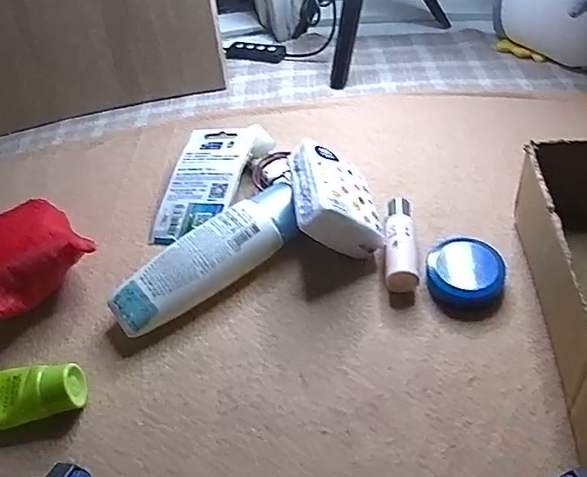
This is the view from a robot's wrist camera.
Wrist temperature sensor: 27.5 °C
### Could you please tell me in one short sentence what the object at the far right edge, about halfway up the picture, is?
It is an open cardboard box.

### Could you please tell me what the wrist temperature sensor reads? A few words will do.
27.5 °C

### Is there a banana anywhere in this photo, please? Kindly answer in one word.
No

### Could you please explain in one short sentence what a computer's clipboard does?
It temporarily holds copied or cut data so that it can be pasted elsewhere.

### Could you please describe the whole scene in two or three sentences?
Several everyday items, including bottles, packets and a round blue container, are spread out on a tan surface. A red item and a green container are partly cut off on the left, and an open cardboard box stands on the right. Behind them are a checked floor covering, a dark furniture leg and a black power strip.

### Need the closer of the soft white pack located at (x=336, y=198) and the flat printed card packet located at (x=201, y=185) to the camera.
The soft white pack sits closer.

